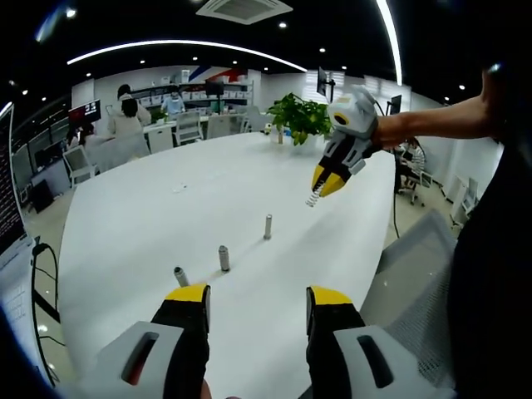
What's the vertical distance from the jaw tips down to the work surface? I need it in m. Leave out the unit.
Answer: 0.149
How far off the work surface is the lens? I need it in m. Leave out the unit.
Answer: 0.262
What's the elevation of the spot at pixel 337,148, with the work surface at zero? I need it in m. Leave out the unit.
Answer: 0.198
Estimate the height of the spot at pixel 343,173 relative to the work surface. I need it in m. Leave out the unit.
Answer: 0.168
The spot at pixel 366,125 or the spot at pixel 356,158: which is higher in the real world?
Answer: spot at pixel 366,125
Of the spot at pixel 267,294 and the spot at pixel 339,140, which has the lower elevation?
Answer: spot at pixel 267,294
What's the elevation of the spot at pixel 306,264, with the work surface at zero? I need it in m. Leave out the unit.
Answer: 0.000
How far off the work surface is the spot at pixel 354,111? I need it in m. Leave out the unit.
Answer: 0.273
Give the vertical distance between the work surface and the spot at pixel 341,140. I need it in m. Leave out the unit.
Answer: 0.214
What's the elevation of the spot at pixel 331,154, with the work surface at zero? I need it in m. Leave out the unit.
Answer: 0.185
